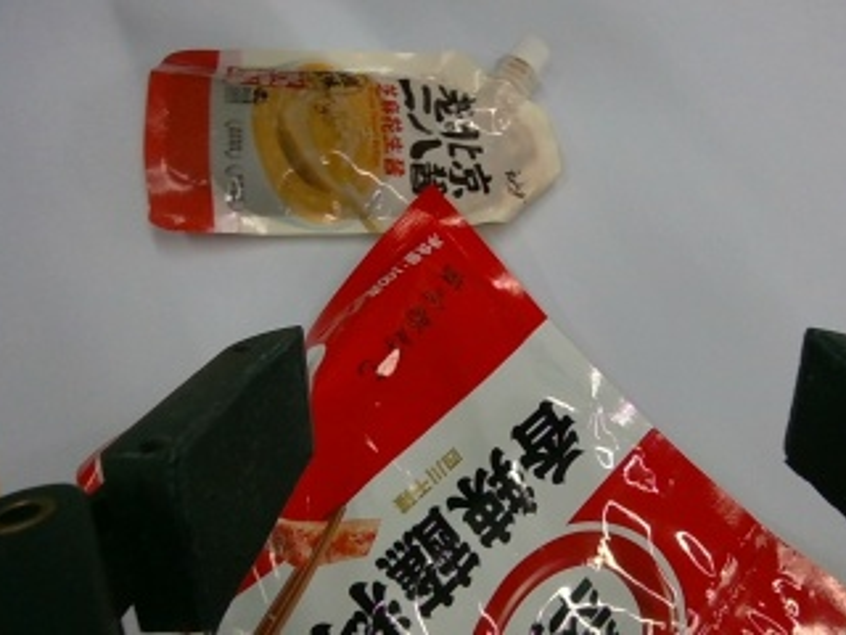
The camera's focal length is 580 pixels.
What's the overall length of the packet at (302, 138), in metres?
0.162 m
